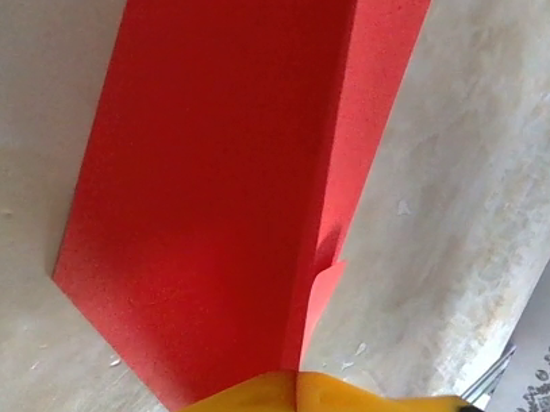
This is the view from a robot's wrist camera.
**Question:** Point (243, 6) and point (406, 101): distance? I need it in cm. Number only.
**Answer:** 8.8

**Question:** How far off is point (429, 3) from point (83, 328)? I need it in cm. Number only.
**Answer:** 13.3

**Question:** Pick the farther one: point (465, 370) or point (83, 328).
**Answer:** point (465, 370)

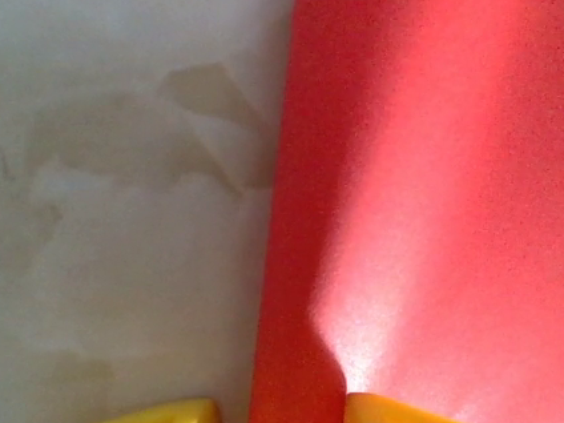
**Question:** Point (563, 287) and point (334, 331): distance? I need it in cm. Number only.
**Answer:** 5.7

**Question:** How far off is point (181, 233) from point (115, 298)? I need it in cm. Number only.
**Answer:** 1.4

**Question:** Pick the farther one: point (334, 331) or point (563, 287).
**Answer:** point (563, 287)

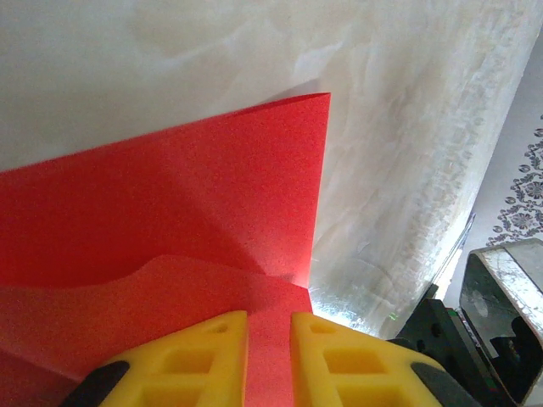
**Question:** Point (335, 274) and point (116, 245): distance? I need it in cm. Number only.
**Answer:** 11.0

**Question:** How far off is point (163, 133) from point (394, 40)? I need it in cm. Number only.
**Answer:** 9.4

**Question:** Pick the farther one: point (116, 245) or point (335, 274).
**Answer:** point (335, 274)

